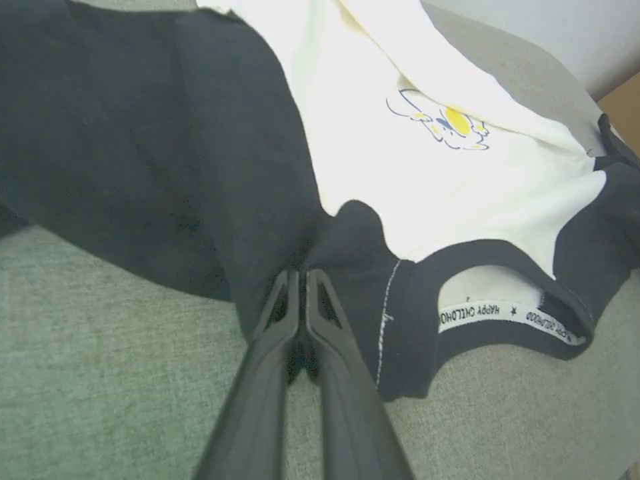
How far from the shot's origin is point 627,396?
22.2 cm

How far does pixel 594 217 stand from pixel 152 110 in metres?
0.32

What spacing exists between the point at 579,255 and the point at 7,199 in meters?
0.33

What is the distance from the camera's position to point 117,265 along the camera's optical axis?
11.9cm

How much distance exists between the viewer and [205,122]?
12.9 cm

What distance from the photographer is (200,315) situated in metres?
0.12

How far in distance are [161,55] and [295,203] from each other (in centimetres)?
9.2

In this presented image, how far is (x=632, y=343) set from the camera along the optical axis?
0.25m

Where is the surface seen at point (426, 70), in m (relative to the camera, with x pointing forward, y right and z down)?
(0.232, 0.075, -0.121)

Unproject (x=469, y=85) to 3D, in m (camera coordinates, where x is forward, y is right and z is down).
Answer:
(0.253, 0.115, -0.120)

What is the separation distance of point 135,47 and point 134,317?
0.11m

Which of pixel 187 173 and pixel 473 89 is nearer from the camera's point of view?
pixel 187 173

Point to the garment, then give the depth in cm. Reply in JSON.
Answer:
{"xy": [437, 173], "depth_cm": 20.2}

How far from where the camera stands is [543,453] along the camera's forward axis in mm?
176

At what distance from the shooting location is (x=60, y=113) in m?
0.11

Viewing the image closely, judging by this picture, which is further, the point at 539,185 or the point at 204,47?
the point at 539,185

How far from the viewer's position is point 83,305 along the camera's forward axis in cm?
11.1
